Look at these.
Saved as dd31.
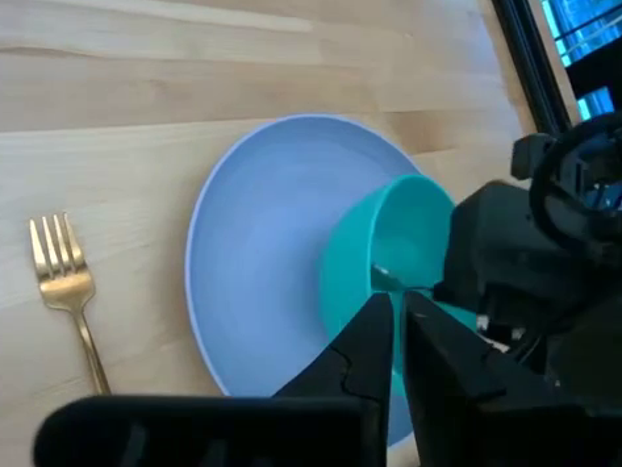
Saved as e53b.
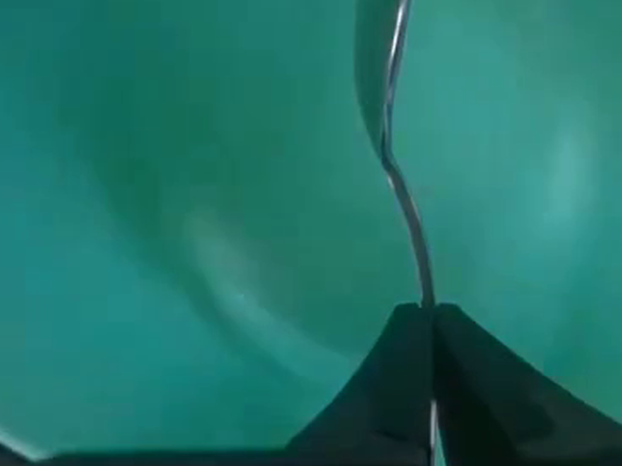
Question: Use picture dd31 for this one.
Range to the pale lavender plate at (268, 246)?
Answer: Approx. 32 cm

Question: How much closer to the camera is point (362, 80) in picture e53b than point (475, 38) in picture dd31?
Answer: 42 cm

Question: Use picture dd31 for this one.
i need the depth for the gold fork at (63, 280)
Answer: Approx. 24 cm

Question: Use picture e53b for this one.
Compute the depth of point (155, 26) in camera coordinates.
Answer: Approx. 13 cm

